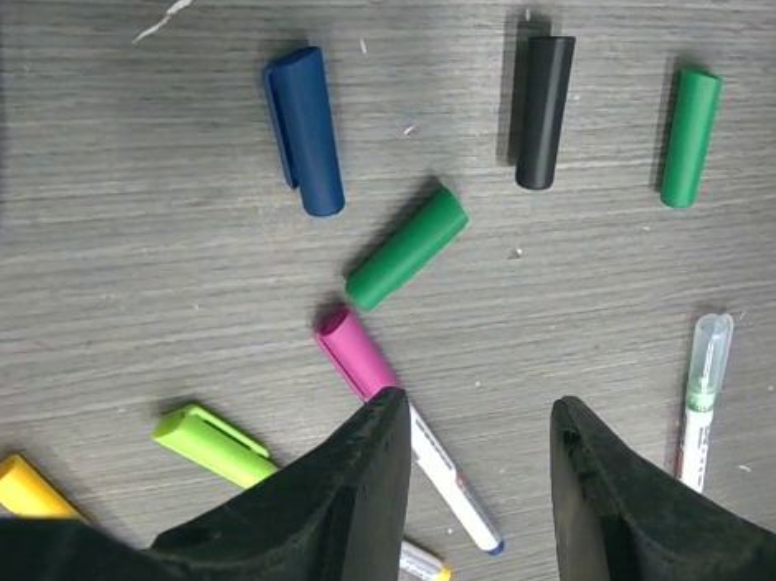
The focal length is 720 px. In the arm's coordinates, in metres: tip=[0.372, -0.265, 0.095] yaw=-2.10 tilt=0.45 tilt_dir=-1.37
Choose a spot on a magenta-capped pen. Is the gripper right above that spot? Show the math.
Magenta-capped pen: at (340, 334)
Where the gripper would land: (401, 261)
Gap right in the picture: about -0.019 m
Gap up in the picture: about -0.021 m
Picture right, in the arm's axes = (cos(yaw), sin(yaw)) = (cos(-2.10), sin(-2.10)) = (-0.505, -0.863)
Picture up, in the arm's axes = (-sin(yaw), cos(yaw)) = (0.863, -0.505)
Move = gap right * picture right + gap up * picture up = -0.019 * (-0.505, -0.863) + (-0.021) * (0.863, -0.505) = (-0.009, 0.027) m
New position = tip + move = (0.372, -0.265) + (-0.009, 0.027) = (0.363, -0.238) m
Length of the move = sqrt((-0.009)^2 + 0.027^2) = 0.028 m
Lined up (within 0.02 m)? 0.028 >= 0.02, so no
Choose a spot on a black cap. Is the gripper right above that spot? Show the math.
Black cap: at (548, 48)
Where the gripper would land: (401, 261)
Gap right in the picture: about 0.039 m
Gap up in the picture: about 0.056 m
Picture right, in the arm's axes = (cos(yaw), sin(yaw)) = (cos(-2.10), sin(-2.10)) = (-0.505, -0.863)
Picture up, in the arm's axes = (-sin(yaw), cos(yaw)) = (0.863, -0.505)
Move = gap right * picture right + gap up * picture up = 0.039 * (-0.505, -0.863) + 0.056 * (0.863, -0.505) = (0.029, -0.062) m
New position = tip + move = (0.372, -0.265) + (0.029, -0.062) = (0.401, -0.327) m
Length of the move = sqrt(0.029^2 + (-0.062)^2) = 0.068 m
Lined up (within 0.02 m)? 0.068 >= 0.02, so no
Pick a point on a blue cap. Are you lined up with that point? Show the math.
Blue cap: at (296, 83)
Where the gripper would land: (401, 261)
Gap right in the picture: about -0.023 m
Gap up in the picture: about 0.053 m
Picture right, in the arm's axes = (cos(yaw), sin(yaw)) = (cos(-2.10), sin(-2.10)) = (-0.505, -0.863)
Picture up, in the arm's axes = (-sin(yaw), cos(yaw)) = (0.863, -0.505)
Move = gap right * picture right + gap up * picture up = -0.023 * (-0.505, -0.863) + 0.053 * (0.863, -0.505) = (0.057, -0.007) m
New position = tip + move = (0.372, -0.265) + (0.057, -0.007) = (0.429, -0.272) m
Length of the move = sqrt(0.057^2 + (-0.007)^2) = 0.057 m
Lined up (within 0.02 m)? 0.057 >= 0.02, so no
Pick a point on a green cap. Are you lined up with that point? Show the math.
Green cap: at (700, 86)
Where the gripper would land: (401, 261)
Gap right in the picture: about 0.086 m
Gap up in the picture: about 0.042 m
Picture right, in the arm's axes = (cos(yaw), sin(yaw)) = (cos(-2.10), sin(-2.10)) = (-0.505, -0.863)
Picture up, in the arm's axes = (-sin(yaw), cos(yaw)) = (0.863, -0.505)
Move = gap right * picture right + gap up * picture up = 0.086 * (-0.505, -0.863) + 0.042 * (0.863, -0.505) = (-0.007, -0.095) m
New position = tip + move = (0.372, -0.265) + (-0.007, -0.095) = (0.365, -0.360) m
Length of the move = sqrt((-0.007)^2 + (-0.095)^2) = 0.095 m
Lined up (within 0.02 m)? 0.095 >= 0.02, so no
